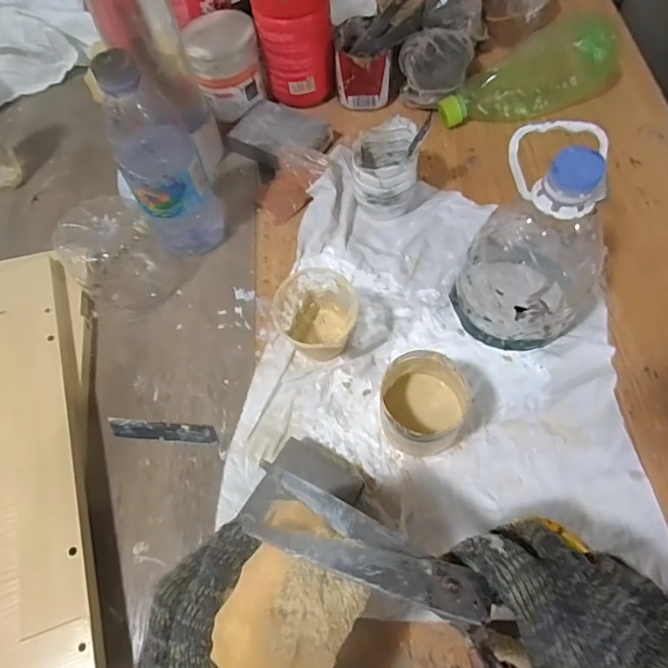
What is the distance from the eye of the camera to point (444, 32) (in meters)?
0.554

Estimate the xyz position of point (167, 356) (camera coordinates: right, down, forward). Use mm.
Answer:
(-156, 21, 458)

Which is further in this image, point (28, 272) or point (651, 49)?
point (651, 49)

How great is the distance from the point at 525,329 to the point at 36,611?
0.421 metres

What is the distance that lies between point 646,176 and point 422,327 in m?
0.292

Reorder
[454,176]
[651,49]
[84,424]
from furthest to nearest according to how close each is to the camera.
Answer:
[651,49], [454,176], [84,424]

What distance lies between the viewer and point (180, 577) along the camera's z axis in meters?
0.241

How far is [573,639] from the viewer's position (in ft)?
0.730

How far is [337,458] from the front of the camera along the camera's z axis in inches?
15.79

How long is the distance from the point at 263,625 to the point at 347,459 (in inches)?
7.84

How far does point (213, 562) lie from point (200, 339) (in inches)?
10.54

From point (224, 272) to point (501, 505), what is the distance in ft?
1.088

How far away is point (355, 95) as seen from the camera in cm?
57.1

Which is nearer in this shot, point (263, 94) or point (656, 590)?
point (656, 590)

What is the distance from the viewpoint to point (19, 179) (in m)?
0.566

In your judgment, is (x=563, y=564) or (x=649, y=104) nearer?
(x=563, y=564)

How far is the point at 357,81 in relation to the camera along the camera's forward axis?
55.5 cm

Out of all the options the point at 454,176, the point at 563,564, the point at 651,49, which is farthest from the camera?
the point at 651,49

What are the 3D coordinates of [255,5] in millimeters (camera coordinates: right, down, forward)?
(-81, -341, 515)

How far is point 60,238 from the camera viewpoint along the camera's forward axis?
0.432 m

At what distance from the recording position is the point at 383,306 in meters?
0.465

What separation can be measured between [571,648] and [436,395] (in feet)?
0.647

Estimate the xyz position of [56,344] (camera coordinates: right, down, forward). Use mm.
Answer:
(-249, 9, 435)
